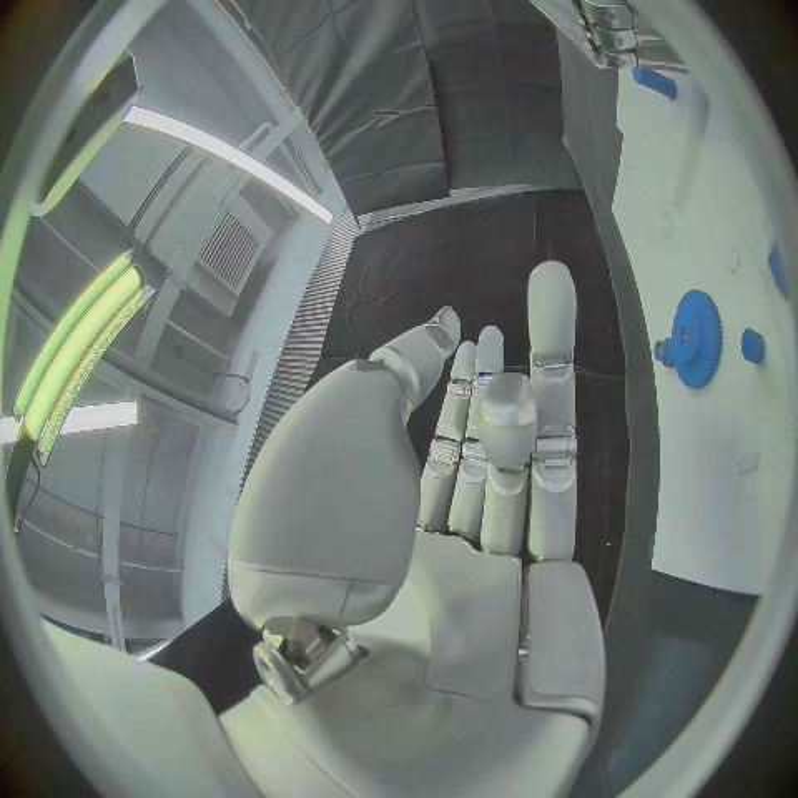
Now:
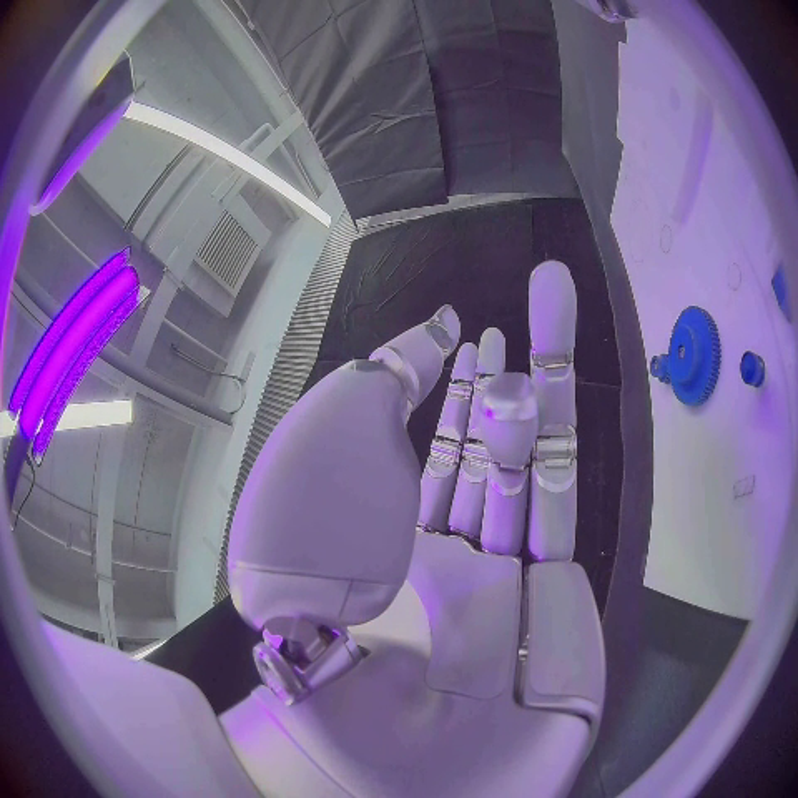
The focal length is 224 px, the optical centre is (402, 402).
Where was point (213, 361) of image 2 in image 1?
[217, 361]
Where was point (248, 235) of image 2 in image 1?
[250, 234]
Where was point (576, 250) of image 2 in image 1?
[578, 241]
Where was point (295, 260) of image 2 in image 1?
[297, 258]
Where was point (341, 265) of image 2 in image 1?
[344, 261]
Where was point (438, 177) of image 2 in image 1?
[439, 171]
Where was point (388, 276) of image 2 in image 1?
[390, 272]
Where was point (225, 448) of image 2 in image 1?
[230, 446]
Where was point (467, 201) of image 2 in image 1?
[469, 195]
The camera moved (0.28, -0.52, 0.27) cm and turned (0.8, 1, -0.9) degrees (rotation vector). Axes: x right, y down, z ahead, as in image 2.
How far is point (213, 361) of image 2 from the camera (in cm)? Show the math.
Match in image 1: (217, 361)
Lens distortion: too large to triangulate
Depth by eye ≈ 151.4 cm
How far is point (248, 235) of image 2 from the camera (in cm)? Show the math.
Match in image 1: (250, 234)
Lens distortion: too large to triangulate
Depth by eye ≈ 142.3 cm
